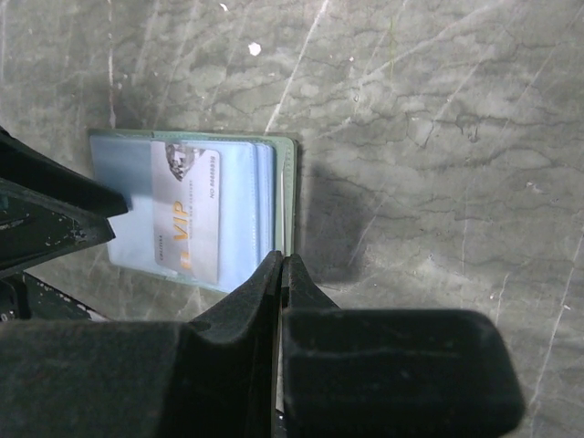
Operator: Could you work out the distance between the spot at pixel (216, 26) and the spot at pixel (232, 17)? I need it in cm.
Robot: 1
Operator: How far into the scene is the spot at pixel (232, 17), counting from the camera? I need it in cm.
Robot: 19
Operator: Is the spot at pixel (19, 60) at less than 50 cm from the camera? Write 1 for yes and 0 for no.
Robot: 1
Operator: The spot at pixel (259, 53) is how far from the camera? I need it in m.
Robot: 0.19
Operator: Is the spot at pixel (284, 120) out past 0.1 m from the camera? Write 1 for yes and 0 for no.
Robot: 1
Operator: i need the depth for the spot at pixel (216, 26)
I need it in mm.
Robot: 199
